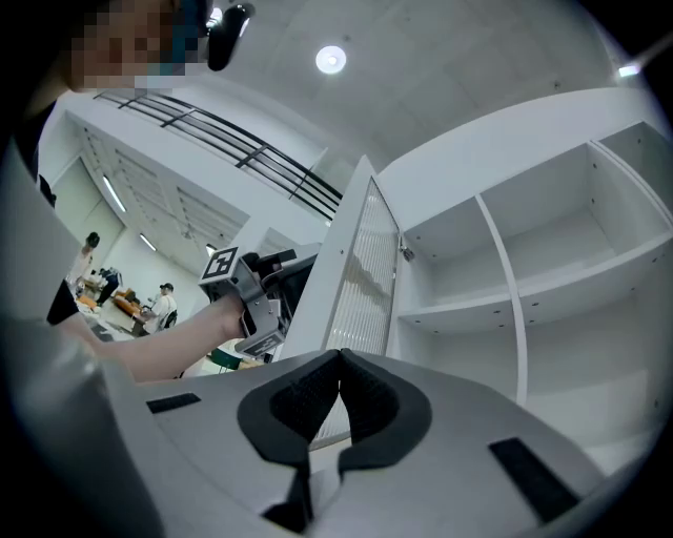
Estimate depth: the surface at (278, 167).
210 cm.
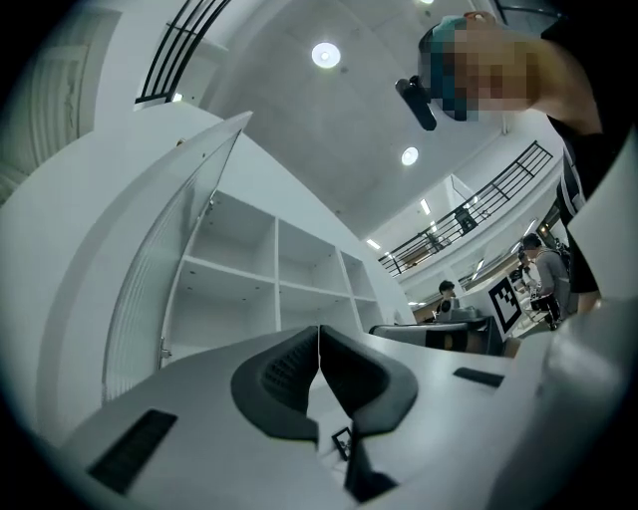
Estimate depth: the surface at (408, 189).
504 cm.
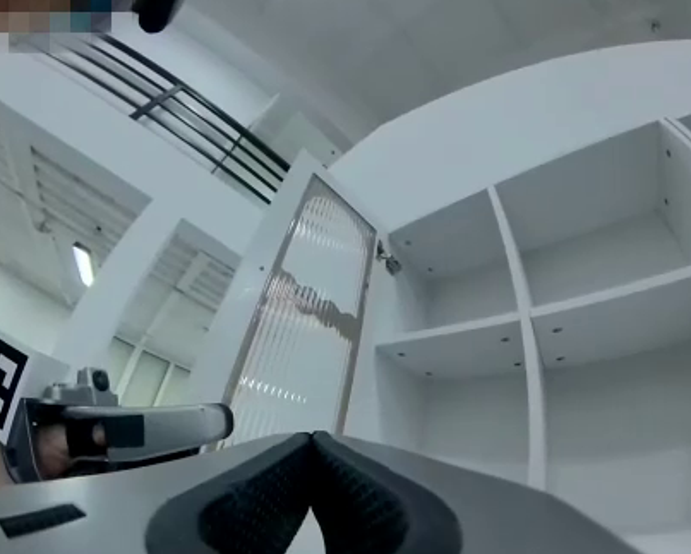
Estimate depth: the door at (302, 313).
40 cm.
